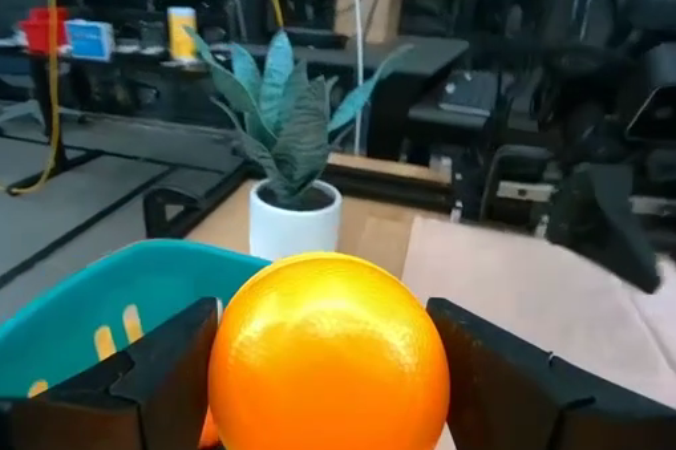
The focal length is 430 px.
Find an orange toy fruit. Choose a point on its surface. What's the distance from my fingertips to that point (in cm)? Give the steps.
Where the fingertips would meet: at (325, 318), depth ≈ 11.0 cm
Orange toy fruit: at (330, 376), depth ≈ 7.6 cm
Forward = object depth - fingertip depth = 7.6 - 11.0 = -3.4 cm
Right of the fingertips ≈ -0.2 cm
Down from the fingertips ≈ 0.5 cm
Total distance = √(forward² + right² + down²) = √((-3.4)² + (-0.2)² + 0.5²) = 3.4 cm
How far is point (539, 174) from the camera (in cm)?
50.9
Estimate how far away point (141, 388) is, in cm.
6.1
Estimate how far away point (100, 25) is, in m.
1.813
